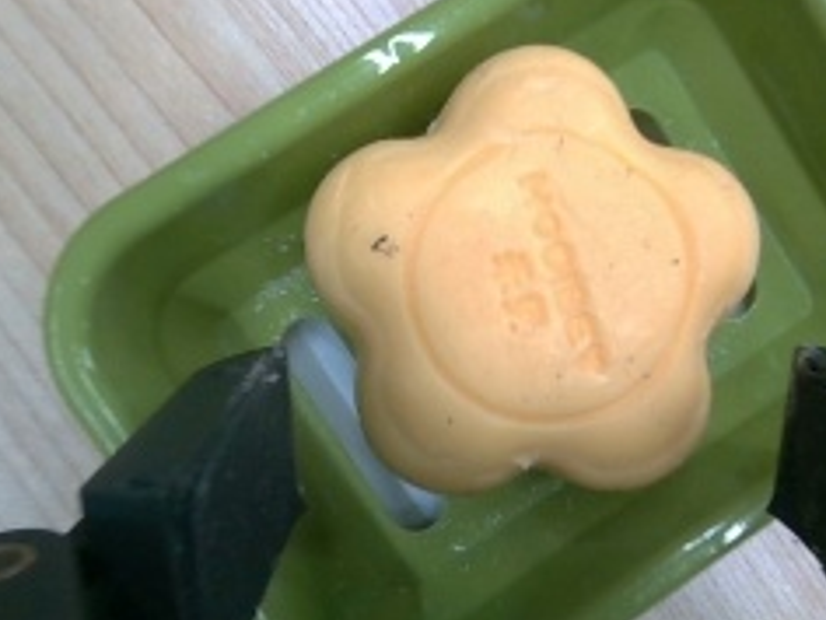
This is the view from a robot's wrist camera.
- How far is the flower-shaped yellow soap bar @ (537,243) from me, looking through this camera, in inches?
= 3.7
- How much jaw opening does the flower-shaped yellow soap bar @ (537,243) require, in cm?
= 5.1
